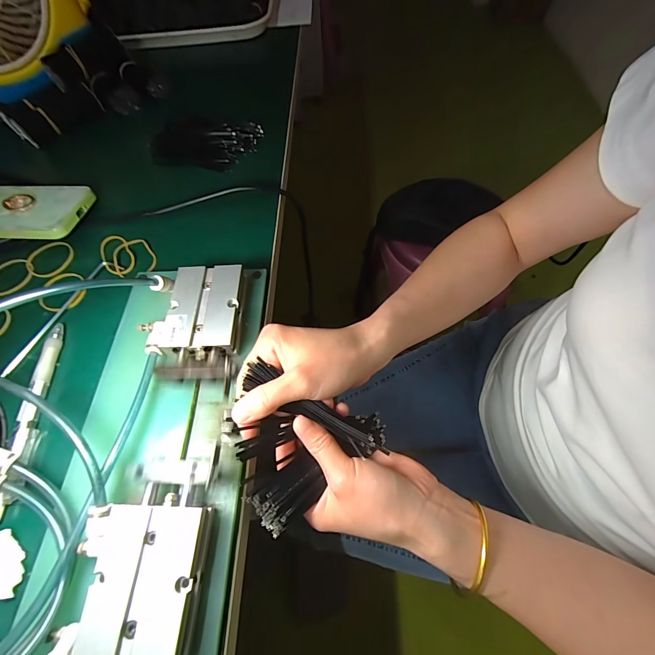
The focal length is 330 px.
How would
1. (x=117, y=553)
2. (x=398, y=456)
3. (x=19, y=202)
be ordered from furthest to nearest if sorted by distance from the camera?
(x=19, y=202) → (x=398, y=456) → (x=117, y=553)

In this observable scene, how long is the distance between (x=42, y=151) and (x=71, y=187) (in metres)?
0.13

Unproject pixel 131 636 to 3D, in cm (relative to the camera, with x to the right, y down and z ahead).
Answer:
(-10.1, 15.9, 17.2)

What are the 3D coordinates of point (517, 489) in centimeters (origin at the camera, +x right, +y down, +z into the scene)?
(20.2, 17.3, 35.5)

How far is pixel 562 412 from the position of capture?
10.71 inches

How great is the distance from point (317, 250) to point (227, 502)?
0.69 meters

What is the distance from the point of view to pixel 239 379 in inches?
9.09

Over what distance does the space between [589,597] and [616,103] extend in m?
0.31

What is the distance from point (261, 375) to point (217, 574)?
0.12 meters

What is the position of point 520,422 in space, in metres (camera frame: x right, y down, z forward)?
(0.192, 0.095, 0.332)

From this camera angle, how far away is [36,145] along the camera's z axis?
42.4 centimetres

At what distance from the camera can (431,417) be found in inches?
17.51

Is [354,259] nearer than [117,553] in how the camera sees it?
No

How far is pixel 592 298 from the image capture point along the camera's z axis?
0.702ft

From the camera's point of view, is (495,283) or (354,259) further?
(354,259)

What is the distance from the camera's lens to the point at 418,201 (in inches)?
26.75

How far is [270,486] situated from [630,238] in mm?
270

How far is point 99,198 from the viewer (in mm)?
366

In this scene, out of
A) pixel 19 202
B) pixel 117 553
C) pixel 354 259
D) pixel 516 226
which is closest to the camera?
pixel 117 553

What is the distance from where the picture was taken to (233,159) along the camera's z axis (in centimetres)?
38.4

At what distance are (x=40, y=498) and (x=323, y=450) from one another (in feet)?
0.60

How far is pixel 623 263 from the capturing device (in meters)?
0.20

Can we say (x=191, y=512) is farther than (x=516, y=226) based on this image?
No
